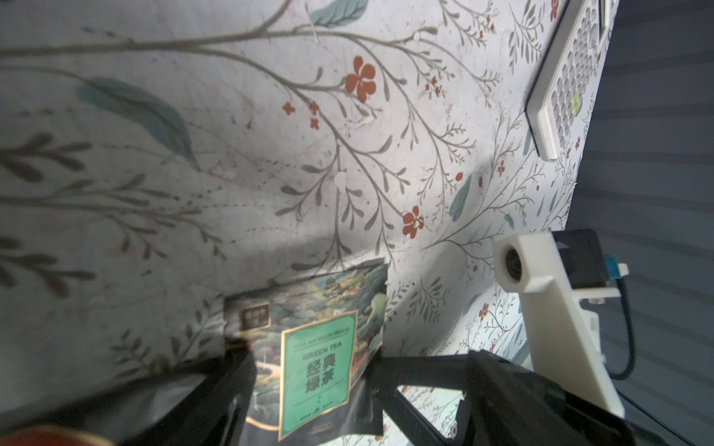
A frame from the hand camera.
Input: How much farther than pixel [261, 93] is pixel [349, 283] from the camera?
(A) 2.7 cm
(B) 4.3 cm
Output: (B) 4.3 cm
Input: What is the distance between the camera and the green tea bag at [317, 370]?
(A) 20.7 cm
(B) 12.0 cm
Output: (B) 12.0 cm
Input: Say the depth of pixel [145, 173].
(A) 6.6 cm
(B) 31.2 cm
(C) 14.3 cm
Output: (A) 6.6 cm
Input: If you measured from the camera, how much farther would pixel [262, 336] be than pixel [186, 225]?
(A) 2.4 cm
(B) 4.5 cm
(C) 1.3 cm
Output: (A) 2.4 cm
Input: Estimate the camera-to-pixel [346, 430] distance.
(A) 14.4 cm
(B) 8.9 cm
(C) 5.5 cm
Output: (A) 14.4 cm
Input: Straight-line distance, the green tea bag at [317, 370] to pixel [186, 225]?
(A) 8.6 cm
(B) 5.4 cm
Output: (A) 8.6 cm
